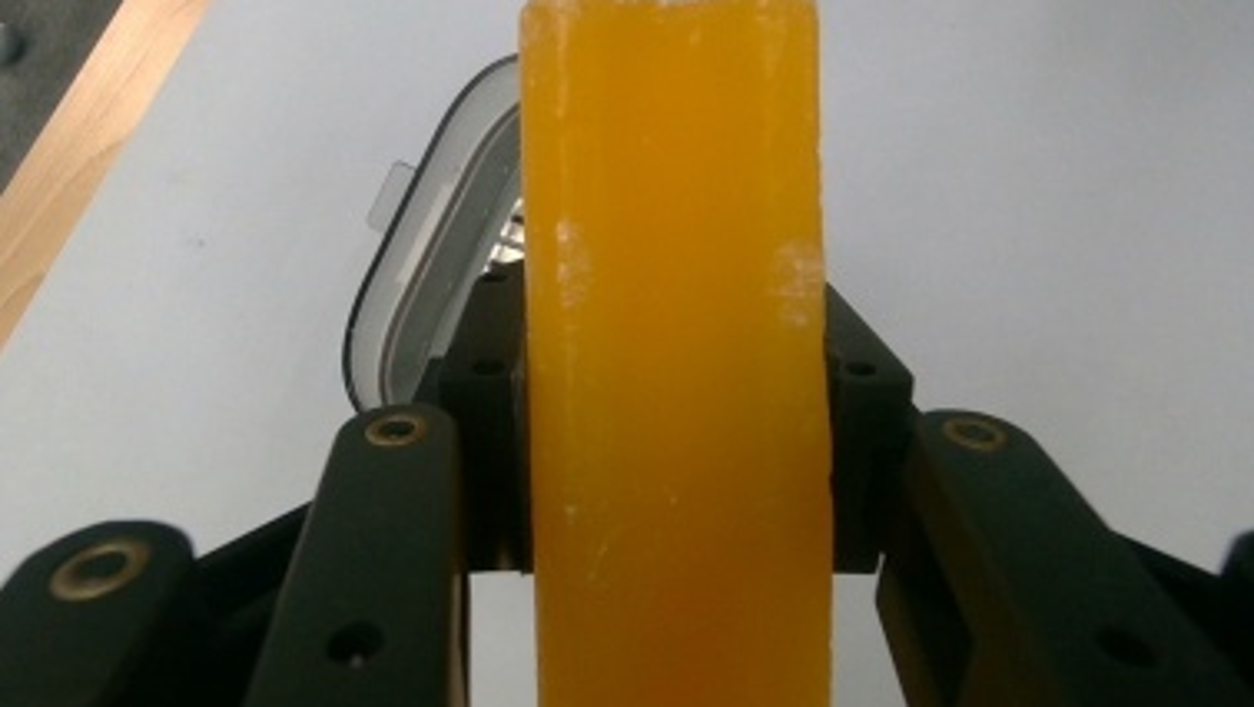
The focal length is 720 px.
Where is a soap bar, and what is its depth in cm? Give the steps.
Location: (668, 91)
Edges: (527, 366), (819, 358)
Apparent span = sqrt((819 - 527)^2 + (366 - 358)^2) = 292 px
True span ≈ 3.3 cm
Distance from the camera = focal length * true span / apparent span = 720 * 3.3 / 292 = 8.1 cm
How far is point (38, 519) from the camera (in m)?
0.26
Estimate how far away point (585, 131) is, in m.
0.08
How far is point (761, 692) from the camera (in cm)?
8.1
